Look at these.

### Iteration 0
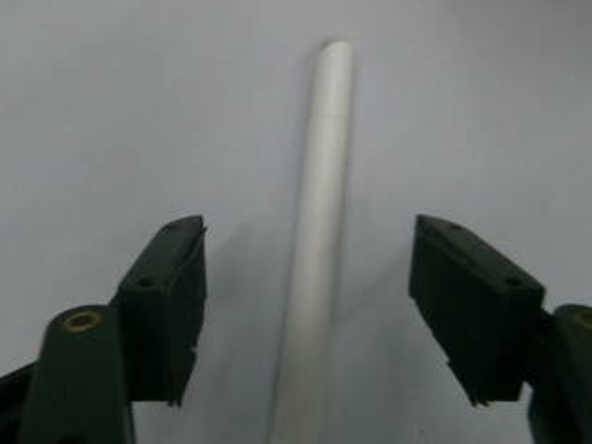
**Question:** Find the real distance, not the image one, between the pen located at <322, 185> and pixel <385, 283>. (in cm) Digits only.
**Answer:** 3.5

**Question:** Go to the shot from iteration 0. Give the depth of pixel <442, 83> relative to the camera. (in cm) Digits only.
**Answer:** 14.0


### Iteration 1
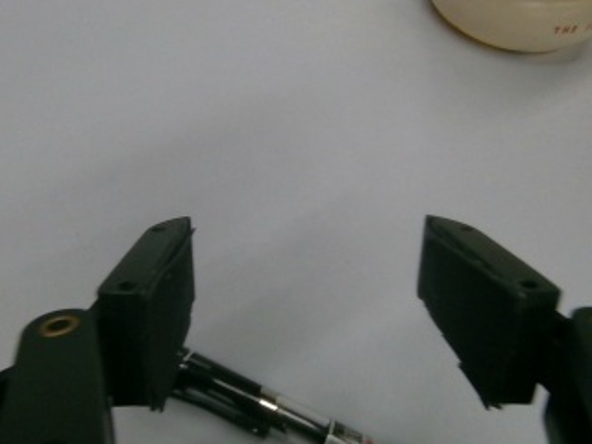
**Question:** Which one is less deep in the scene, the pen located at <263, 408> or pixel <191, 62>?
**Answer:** pen located at <263, 408>

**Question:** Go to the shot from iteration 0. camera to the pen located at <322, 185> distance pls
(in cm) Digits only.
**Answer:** 12.4

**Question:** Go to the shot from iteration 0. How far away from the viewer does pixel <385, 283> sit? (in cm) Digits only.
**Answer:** 12.4

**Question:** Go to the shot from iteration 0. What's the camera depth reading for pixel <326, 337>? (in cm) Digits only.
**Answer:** 11.8

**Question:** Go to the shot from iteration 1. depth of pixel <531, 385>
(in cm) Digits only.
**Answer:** 7.4

